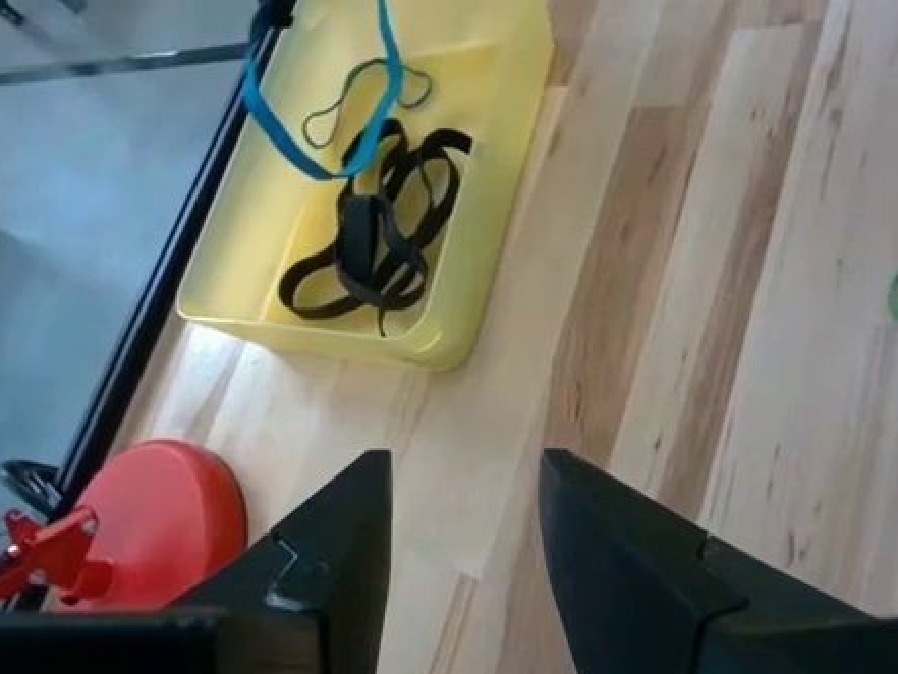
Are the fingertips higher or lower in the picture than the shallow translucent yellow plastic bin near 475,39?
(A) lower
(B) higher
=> (A)
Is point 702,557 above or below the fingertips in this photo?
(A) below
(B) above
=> (A)
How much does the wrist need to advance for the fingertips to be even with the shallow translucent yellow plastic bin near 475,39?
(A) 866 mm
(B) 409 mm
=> (B)
